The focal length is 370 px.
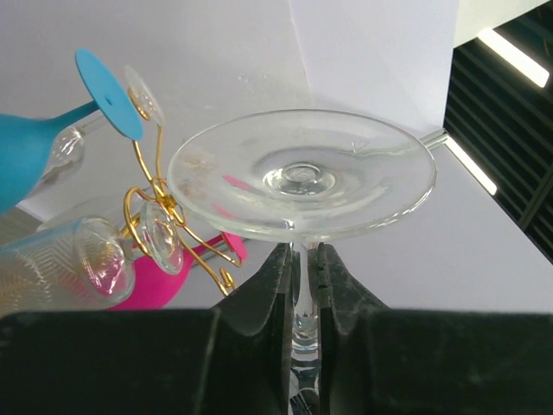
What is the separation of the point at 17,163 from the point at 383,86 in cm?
73.7

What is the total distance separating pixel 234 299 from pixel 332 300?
0.93 inches

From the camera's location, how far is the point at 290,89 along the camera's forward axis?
749 mm

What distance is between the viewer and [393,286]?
2.917 feet

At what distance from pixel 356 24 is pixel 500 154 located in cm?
209.4

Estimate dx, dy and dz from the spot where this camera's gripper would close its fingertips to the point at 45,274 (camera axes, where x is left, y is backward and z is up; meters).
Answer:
(0.159, -0.105, -0.025)

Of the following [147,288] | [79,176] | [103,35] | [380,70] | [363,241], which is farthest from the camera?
[363,241]

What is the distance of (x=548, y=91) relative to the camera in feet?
5.76

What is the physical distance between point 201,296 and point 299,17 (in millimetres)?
721

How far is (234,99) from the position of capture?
72.0 centimetres

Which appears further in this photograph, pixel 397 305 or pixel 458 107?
pixel 458 107

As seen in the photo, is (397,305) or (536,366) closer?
(536,366)

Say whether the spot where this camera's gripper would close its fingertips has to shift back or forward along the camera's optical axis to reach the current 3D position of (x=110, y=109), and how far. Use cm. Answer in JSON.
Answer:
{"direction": "forward", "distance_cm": 14.0}

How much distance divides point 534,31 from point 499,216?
1.33 m

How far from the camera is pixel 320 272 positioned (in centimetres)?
11.2

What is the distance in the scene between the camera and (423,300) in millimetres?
854

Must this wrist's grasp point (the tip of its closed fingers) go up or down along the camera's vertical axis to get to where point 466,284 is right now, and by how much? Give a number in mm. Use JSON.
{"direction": "down", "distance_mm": 164}

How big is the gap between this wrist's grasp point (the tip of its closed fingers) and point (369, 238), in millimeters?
857

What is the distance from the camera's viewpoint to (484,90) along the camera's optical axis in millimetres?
2161

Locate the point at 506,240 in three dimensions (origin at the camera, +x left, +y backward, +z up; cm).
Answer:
(-56.7, -86.8, -8.2)

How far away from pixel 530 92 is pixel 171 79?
1.98 m

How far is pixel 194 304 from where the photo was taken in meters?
1.01

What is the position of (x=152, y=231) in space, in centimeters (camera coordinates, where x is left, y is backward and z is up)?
(8.5, -26.8, -1.7)

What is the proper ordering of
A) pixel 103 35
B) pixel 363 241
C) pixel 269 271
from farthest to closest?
1. pixel 363 241
2. pixel 103 35
3. pixel 269 271

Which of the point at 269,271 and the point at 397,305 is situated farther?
the point at 397,305

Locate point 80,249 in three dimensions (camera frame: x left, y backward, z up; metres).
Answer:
(0.128, -0.256, -0.028)

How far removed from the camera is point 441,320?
0.03 metres
